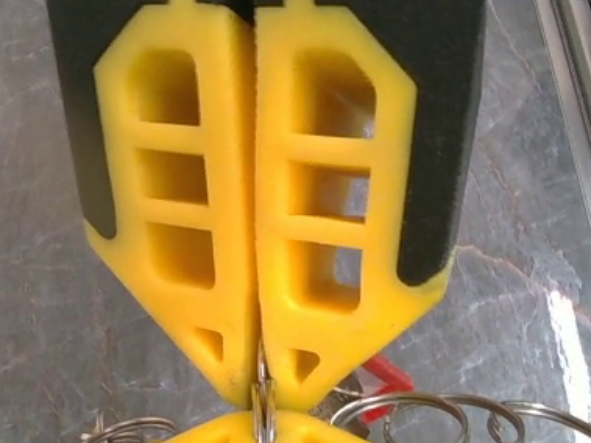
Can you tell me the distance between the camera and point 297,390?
0.091 metres

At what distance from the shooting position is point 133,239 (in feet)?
0.293

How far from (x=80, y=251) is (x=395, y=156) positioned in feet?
0.839

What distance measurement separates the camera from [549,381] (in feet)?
0.840

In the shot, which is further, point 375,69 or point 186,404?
point 186,404

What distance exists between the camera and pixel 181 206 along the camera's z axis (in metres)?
0.085

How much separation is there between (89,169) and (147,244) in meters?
0.014

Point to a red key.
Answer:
(384, 376)

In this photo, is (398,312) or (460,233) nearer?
(398,312)

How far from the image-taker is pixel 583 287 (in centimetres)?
27.4

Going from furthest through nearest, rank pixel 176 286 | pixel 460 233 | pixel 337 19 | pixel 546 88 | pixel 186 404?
pixel 546 88 > pixel 460 233 > pixel 186 404 > pixel 176 286 > pixel 337 19

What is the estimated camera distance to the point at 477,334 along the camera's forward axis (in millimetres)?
267

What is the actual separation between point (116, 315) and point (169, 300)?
20.3 cm

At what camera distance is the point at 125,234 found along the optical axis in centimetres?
9.0

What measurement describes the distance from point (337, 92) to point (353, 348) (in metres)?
0.035

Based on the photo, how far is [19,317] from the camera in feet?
0.932

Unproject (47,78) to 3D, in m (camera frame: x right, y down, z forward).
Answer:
(-0.148, -0.085, 0.357)

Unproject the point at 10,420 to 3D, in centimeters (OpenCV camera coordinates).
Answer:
(-12.5, 8.7, 26.1)
